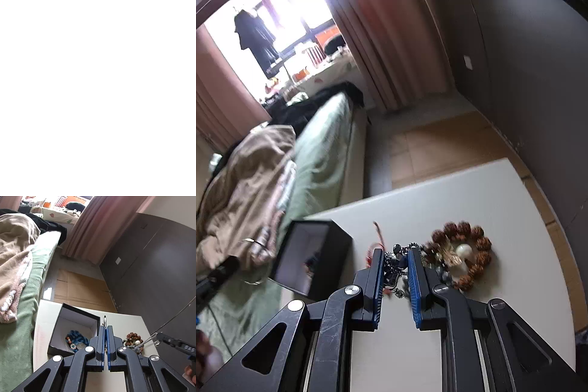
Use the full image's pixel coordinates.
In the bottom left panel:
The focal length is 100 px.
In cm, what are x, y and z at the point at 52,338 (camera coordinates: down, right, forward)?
(10.4, -11.1, 21.5)

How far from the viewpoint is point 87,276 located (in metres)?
1.399

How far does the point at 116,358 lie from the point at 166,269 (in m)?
0.895

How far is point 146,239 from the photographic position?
968 mm

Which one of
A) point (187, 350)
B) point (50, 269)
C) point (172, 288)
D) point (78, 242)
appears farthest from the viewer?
point (78, 242)

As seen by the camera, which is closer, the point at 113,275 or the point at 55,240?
the point at 55,240

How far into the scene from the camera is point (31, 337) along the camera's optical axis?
0.688 feet

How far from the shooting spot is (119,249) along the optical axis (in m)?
1.381

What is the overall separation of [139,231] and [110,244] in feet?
1.725

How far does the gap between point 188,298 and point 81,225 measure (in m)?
1.442

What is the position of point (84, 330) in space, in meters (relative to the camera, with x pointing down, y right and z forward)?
(0.103, -0.040, 0.277)

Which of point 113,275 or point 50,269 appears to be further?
point 113,275

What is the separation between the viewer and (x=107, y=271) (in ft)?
5.095

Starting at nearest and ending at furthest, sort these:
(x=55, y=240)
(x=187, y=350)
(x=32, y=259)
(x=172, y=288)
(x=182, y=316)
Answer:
(x=187, y=350), (x=32, y=259), (x=182, y=316), (x=172, y=288), (x=55, y=240)

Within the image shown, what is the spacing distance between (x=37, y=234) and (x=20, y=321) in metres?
0.516

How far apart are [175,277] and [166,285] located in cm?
10.0

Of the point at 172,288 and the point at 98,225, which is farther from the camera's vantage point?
the point at 98,225

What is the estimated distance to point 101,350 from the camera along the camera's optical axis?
7.5 cm

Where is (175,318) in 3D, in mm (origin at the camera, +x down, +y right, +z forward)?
(166, 552, 574)

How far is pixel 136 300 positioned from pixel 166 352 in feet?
1.858

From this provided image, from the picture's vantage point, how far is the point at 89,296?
3.708 feet

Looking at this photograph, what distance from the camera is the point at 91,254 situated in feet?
5.171

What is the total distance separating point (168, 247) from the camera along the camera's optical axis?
71.5cm
